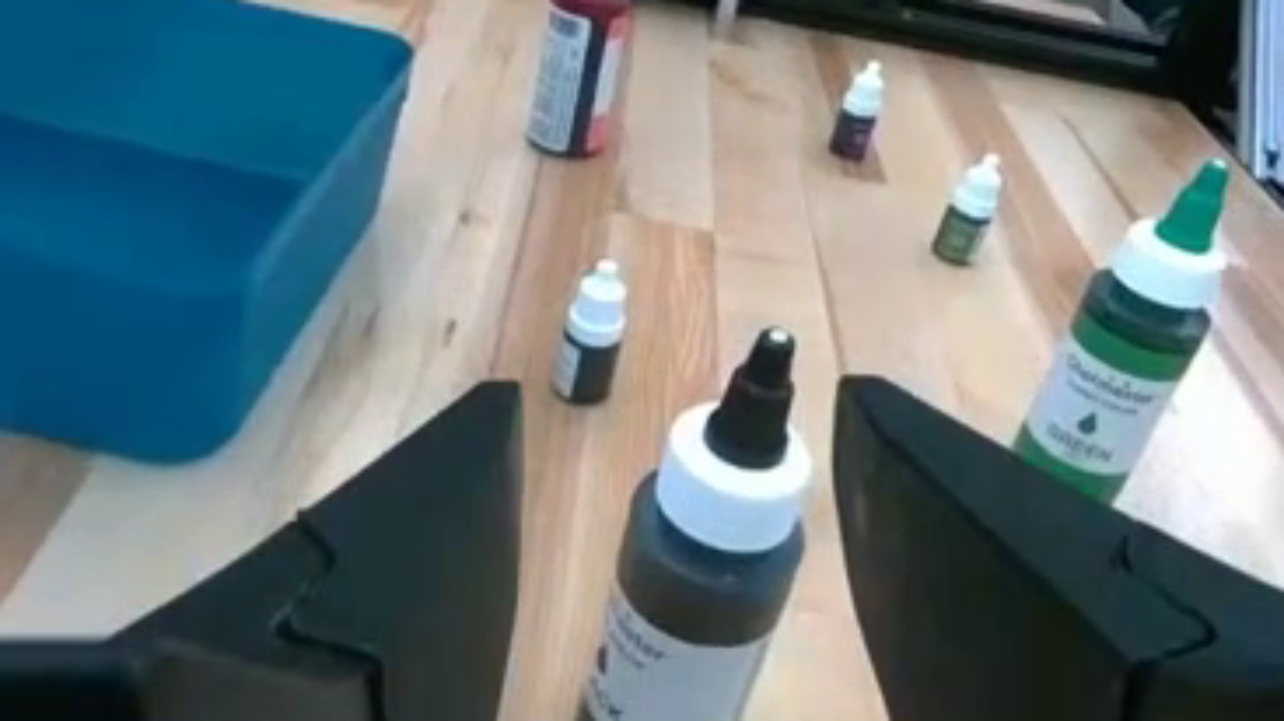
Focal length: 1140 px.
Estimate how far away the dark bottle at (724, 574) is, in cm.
22.1
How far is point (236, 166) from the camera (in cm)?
45.1
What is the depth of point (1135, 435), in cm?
34.0
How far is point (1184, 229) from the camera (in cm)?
32.2
